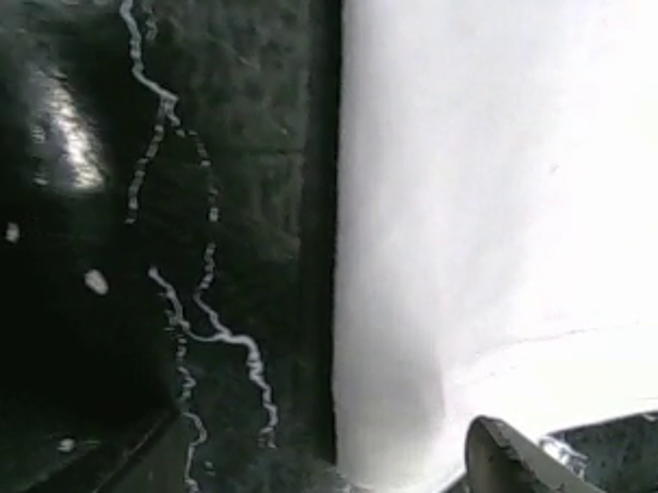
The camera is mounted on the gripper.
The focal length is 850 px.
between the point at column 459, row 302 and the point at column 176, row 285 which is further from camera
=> The point at column 459, row 302.
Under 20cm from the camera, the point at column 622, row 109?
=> Yes.
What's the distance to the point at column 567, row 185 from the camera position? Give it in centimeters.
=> 16.7cm.
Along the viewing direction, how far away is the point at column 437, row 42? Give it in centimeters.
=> 14.3cm.
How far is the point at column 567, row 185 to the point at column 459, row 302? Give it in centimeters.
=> 3.1cm.
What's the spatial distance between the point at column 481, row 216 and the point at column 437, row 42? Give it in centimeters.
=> 3.4cm.
